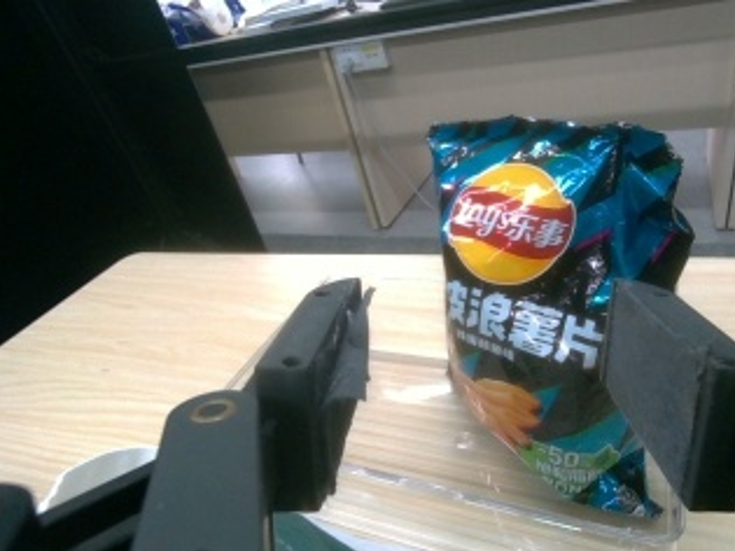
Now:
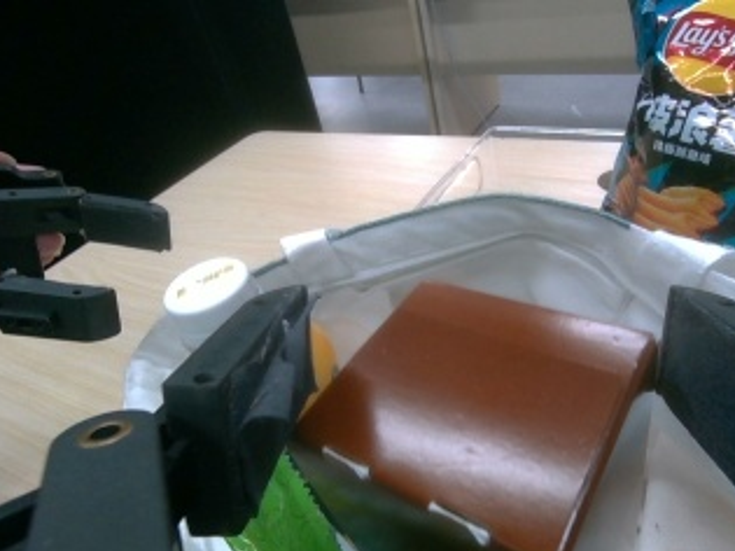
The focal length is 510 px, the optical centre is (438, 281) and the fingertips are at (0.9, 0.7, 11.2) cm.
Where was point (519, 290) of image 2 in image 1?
out of view
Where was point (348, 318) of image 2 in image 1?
out of view
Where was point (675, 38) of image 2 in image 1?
[458, 216]
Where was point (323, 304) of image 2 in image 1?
out of view
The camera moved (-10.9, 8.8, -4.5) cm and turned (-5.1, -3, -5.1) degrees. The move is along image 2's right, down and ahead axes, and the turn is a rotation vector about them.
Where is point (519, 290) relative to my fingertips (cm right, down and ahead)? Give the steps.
Same point in image 1: out of view, so can't triangulate
Depth ≈ 26.2 cm
Right of the camera = (x - centre x) * depth / focal length = (519 - 438) * 26.2 / 510 = 4.2 cm
Down from the camera = (y - centre y) * depth / focal length = (290 - 281) * 26.2 / 510 = 0.5 cm
Offset = (right, down, depth) - fingertips = (4.2, 0.5, 26.2) - (0.9, 0.7, 11.2) = (3.3, -0.2, 15.0) cm
Would the fingertips close on that exact spot? no
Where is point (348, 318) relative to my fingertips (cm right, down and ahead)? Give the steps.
Same point in image 1: out of view, so can't triangulate
Depth ≈ 28.2 cm
Right of the camera = (x - centre x) * depth / focal length = (348 - 438) * 28.2 / 510 = -5.0 cm
Down from the camera = (y - centre y) * depth / focal length = (318 - 281) * 28.2 / 510 = 2.0 cm
Offset = (right, down, depth) - fingertips = (-5.0, 2.0, 28.2) - (0.9, 0.7, 11.2) = (-5.9, 1.3, 17.0) cm
Would the fingertips close on that exact spot? no
